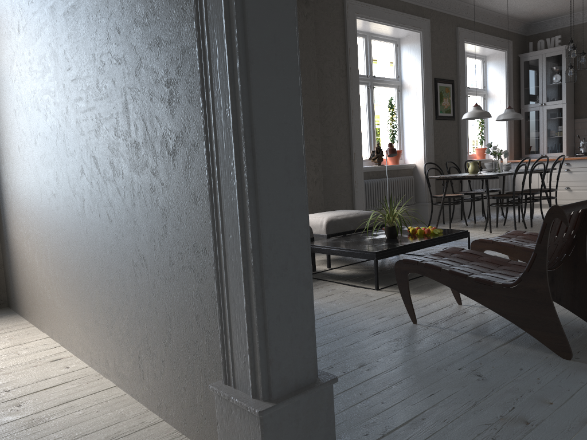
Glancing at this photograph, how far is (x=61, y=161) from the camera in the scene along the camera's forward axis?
2.55 meters

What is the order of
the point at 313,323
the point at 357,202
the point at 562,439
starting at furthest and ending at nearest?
the point at 357,202
the point at 562,439
the point at 313,323

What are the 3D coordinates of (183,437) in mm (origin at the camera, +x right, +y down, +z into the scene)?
(-478, 790, 1843)

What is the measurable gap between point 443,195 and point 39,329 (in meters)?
5.10

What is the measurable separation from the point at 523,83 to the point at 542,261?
309 inches

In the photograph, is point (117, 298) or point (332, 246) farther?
point (332, 246)

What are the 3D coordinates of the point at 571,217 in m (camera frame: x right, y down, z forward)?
(1.30, -0.01, 2.58)

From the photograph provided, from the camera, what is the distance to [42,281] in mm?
3083

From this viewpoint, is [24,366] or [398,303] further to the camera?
[398,303]

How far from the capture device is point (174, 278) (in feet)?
5.81

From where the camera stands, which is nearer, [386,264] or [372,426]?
[372,426]

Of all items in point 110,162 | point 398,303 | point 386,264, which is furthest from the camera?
point 386,264

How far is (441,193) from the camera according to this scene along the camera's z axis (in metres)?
7.81

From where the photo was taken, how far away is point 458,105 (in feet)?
26.3

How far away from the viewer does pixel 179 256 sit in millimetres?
1726

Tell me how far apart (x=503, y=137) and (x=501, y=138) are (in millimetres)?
34

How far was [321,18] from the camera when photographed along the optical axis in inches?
236

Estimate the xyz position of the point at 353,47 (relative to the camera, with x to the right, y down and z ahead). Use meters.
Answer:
(0.48, -2.16, 6.34)

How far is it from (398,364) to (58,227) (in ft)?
6.26

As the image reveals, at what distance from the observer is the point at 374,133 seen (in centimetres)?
726

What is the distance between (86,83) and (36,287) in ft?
5.37

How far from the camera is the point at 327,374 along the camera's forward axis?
1.57 metres

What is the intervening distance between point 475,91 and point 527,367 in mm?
7611
